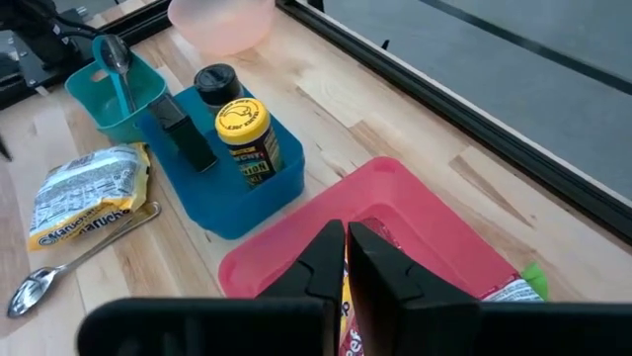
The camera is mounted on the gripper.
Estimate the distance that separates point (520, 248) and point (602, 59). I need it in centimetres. 189.9 centimetres
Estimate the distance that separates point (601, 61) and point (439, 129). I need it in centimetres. 181.2 centimetres
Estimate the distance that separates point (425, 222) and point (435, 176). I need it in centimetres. 7.4 centimetres
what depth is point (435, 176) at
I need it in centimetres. 35.7 centimetres
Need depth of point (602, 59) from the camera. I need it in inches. 62.6 inches
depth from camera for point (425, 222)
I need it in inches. 12.1 inches
